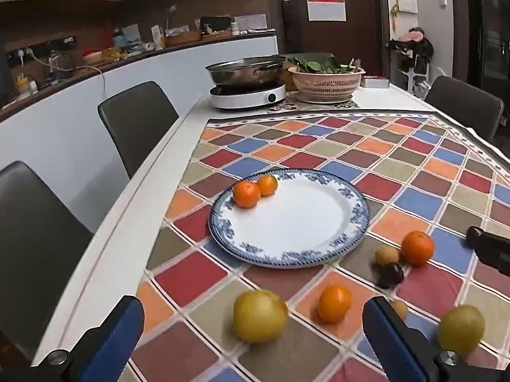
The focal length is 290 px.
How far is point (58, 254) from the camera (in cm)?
63.5
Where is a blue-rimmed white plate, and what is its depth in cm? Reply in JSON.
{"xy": [302, 224], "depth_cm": 36.8}
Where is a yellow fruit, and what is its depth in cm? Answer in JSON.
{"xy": [260, 316], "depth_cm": 22.3}
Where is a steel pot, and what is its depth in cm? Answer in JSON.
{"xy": [245, 73], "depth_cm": 76.1}
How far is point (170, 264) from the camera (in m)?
0.340
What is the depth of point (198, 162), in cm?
56.8
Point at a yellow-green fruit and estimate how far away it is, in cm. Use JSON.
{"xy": [460, 329], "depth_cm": 17.8}
